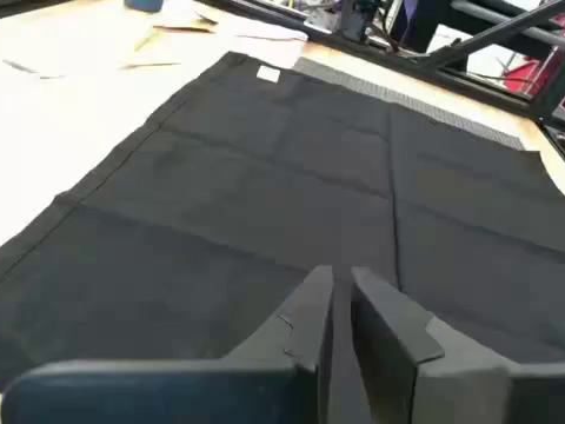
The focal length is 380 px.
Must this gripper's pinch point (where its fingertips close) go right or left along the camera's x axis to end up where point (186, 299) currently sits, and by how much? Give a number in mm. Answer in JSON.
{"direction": "left", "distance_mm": 67}

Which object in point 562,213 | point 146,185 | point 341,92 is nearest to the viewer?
point 146,185

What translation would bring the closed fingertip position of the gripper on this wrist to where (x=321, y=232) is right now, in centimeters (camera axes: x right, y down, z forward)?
(1.1, -0.6, 15.9)

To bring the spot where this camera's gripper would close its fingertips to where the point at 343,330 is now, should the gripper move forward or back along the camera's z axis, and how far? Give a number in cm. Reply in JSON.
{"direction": "forward", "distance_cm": 10.3}

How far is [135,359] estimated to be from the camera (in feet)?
0.584

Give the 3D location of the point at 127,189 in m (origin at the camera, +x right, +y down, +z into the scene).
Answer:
(-0.100, -0.015, 0.254)

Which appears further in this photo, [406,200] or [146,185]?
[406,200]

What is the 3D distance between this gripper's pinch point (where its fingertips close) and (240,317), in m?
0.112

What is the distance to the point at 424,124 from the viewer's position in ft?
1.548

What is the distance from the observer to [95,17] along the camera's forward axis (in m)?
0.430

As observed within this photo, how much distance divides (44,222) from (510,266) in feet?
1.071

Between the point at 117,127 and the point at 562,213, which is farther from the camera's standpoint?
the point at 562,213

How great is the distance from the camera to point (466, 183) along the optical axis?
380mm

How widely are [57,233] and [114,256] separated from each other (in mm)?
34

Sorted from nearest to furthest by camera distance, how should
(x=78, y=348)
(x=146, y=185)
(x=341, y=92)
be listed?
1. (x=78, y=348)
2. (x=146, y=185)
3. (x=341, y=92)

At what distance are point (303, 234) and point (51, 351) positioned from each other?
154 mm

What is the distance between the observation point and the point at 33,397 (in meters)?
0.037

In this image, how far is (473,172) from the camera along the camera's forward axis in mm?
398

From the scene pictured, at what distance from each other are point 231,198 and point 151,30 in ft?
0.940

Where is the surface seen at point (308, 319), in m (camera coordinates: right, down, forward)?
(0.005, 0.020, 0.072)

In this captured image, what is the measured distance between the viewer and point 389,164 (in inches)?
14.31

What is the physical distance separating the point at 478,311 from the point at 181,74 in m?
0.337

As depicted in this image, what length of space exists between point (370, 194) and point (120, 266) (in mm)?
199

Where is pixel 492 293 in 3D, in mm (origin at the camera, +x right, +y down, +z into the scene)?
(153, 60, 266)

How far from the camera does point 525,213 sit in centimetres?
37.0

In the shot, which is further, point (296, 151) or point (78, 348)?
point (296, 151)

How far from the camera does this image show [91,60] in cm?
35.7
